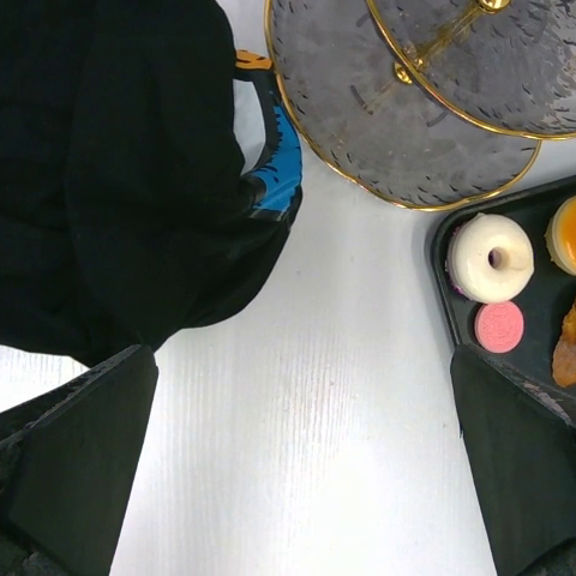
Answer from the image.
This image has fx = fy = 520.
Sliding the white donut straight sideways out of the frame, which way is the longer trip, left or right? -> Left.
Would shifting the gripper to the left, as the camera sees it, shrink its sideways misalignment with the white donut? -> No.
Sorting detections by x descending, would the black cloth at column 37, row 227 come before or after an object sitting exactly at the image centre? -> After.
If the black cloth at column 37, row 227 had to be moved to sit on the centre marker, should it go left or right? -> Right.
